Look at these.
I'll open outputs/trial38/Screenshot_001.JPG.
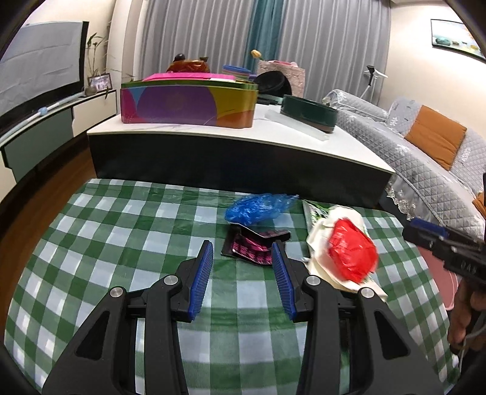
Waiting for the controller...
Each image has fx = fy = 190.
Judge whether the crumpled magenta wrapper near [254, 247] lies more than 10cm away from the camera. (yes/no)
yes

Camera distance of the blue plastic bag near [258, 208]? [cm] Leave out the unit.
22.7

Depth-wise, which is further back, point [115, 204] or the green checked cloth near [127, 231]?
point [115, 204]

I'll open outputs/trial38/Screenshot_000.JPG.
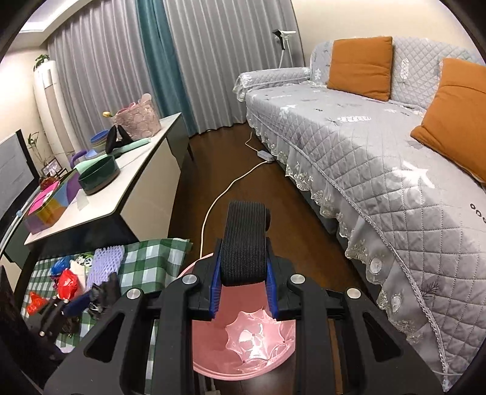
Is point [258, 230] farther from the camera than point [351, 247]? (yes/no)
no

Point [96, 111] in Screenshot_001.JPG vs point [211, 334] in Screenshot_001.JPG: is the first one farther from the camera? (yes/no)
yes

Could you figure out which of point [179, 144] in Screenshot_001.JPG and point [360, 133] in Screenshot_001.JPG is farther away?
point [360, 133] in Screenshot_001.JPG

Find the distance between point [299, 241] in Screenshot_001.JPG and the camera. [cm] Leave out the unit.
25.0

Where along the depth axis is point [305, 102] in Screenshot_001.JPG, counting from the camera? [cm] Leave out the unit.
34.6

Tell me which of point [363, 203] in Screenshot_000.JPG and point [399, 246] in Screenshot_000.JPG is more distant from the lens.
point [363, 203] in Screenshot_000.JPG

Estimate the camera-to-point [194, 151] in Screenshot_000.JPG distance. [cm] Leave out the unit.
166.7

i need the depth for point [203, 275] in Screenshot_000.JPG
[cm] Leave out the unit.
8.2

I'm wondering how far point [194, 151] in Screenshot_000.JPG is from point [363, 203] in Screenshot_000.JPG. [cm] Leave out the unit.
157.2

